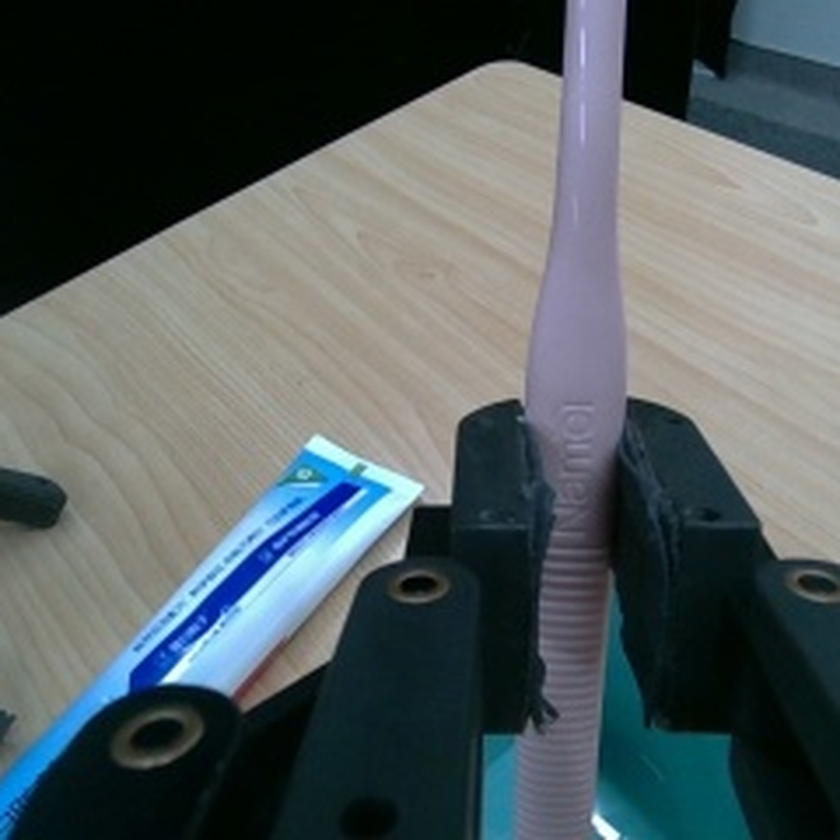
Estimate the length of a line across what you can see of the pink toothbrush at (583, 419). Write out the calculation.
Real size ≈ 1.2 cm
Edges: (525, 418), (620, 421)
Size in the image = sqrt((620 - 525)^2 + (421 - 418)^2) = 95 px
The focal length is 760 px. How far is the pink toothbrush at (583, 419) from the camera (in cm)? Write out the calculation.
Depth = focal length * real size / size in the image = 760 * 1.2 / 95 = 9.6 cm
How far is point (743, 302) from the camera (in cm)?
36.2
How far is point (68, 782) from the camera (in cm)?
5.2
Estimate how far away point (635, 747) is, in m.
0.224
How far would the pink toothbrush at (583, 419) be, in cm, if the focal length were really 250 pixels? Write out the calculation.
Depth = focal length * real size / size in the image = 250 * 1.2 / 95 = 3.2 cm
